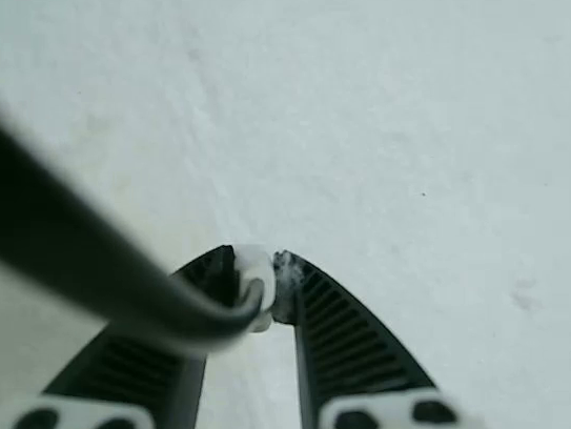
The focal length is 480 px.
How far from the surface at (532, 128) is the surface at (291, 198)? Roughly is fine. about 128 mm
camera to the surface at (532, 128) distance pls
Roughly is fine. about 242 mm
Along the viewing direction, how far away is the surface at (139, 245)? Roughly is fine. about 193 mm
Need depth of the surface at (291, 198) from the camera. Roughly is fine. about 210 mm
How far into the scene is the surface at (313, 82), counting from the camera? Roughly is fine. about 222 mm
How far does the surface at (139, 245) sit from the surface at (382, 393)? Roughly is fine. about 134 mm
